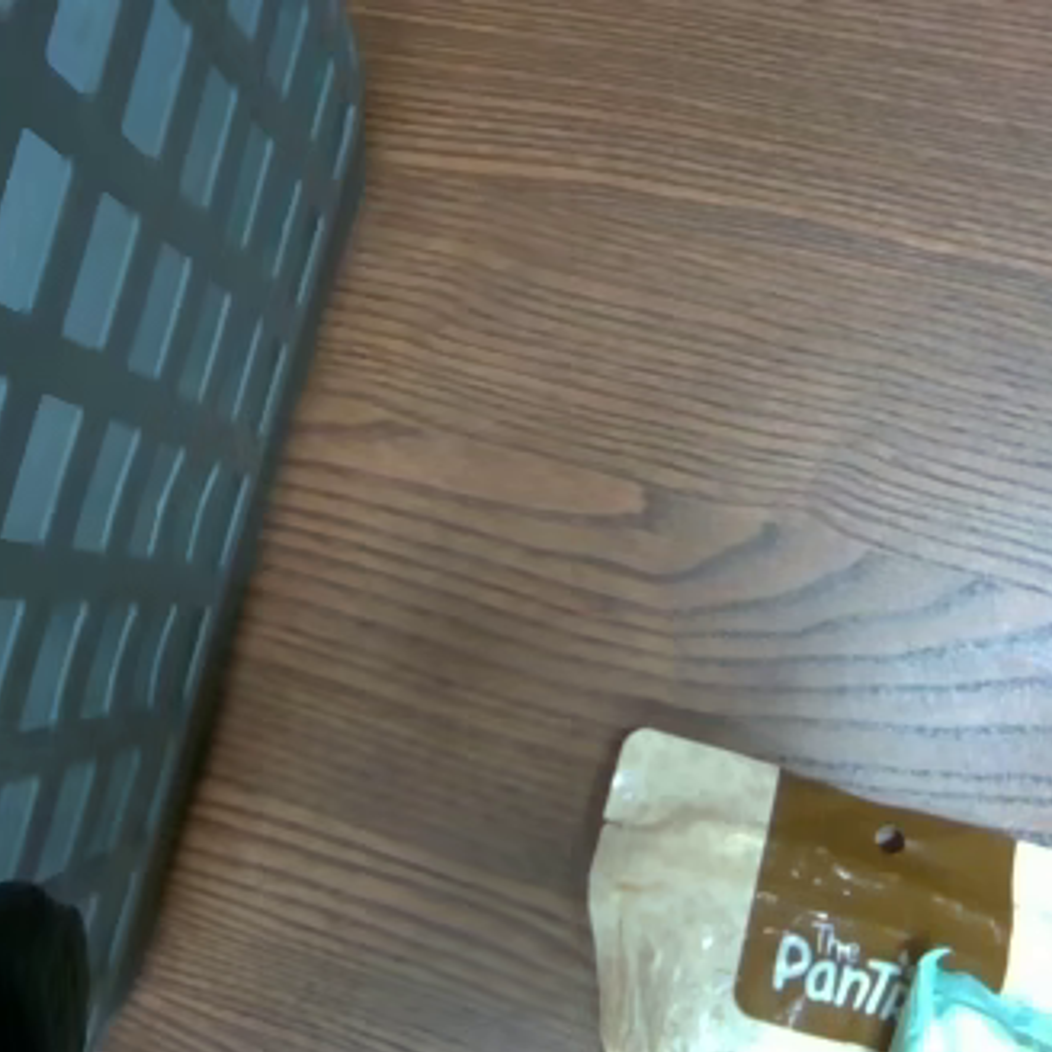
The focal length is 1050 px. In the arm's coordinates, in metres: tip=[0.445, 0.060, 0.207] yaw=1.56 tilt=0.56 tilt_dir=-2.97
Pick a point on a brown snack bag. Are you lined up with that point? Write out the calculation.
Brown snack bag: pixel (780, 886)
Going straight down, the gripper lands at: (651, 769)
Error right in the picture ≈ 0.033 m
Error up in the picture ≈ -0.029 m
Picture right, in the arm's axes = (cos(yaw), sin(yaw)) = (cos(1.56), sin(1.56)) = (0.011, 1.000)
Picture up, in the arm's axes = (-sin(yaw), cos(yaw)) = (-1.000, 0.011)
Move = error right · picture right + error up · picture up = 0.033 · (0.011, 1.000) + (-0.029) · (-1.000, 0.011) = (0.029, 0.033) m
New position = tip + move = (0.445, 0.060) + (0.029, 0.033) = (0.474, 0.093) m
Distance to move = √(0.029² + 0.033²) = 0.044 m
Lined up (within 0.02 m)? 0.044 ≥ 0.02, so no
